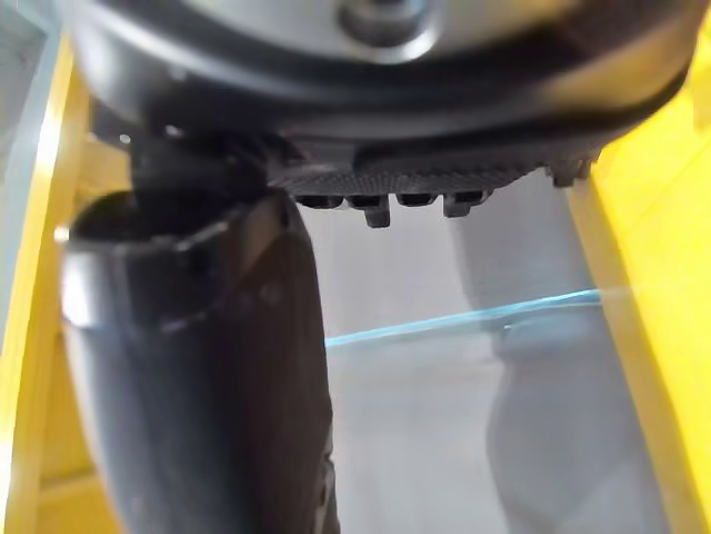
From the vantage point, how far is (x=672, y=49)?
62mm

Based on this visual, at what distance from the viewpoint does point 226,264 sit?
0.206 ft

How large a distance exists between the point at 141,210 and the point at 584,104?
0.085 metres

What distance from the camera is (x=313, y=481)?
85mm

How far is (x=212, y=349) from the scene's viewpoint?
61 mm

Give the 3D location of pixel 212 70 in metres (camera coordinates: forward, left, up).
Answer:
(0.057, 0.026, 0.035)

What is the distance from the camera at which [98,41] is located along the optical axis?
5.4 centimetres

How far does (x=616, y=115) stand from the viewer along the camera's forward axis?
0.065 meters

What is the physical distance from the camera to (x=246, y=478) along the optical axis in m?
0.066

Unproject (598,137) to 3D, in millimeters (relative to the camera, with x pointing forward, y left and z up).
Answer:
(66, -46, 27)

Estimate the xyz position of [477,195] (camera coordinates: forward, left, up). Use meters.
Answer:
(0.099, -0.033, 0.023)

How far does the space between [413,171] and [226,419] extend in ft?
0.220

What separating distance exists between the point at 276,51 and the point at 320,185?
3.5cm

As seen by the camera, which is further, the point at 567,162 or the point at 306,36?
the point at 567,162

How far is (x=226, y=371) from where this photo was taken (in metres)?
0.063

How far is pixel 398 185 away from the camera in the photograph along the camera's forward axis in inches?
3.54

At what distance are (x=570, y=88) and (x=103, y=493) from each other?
0.285 metres

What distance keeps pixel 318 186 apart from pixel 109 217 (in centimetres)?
4.7

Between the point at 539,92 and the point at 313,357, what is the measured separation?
0.244ft
